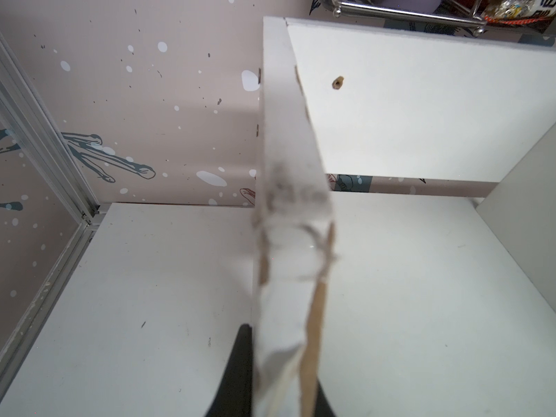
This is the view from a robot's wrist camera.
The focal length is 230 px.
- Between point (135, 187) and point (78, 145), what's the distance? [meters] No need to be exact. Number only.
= 0.12
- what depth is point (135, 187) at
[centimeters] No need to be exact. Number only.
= 49
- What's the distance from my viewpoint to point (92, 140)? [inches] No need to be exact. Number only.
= 16
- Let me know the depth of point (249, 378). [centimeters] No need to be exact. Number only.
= 6
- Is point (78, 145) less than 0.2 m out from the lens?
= No.
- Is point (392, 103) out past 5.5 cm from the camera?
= Yes.
